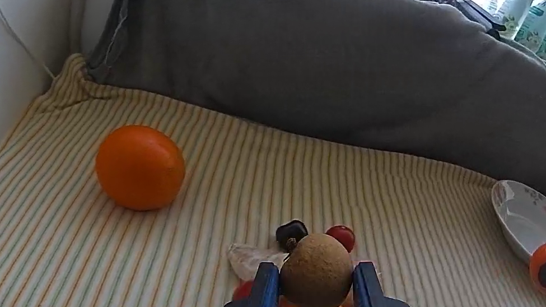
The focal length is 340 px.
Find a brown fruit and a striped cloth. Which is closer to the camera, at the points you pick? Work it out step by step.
Brown fruit: at (315, 275), depth ≈ 10.8 cm
Striped cloth: at (35, 260), depth ≈ 17.1 cm
Comparison: 10.8 < 17.1
Closer to the camera: brown fruit
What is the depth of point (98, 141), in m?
0.280
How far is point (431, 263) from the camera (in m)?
0.296
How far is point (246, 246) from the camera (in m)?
0.249
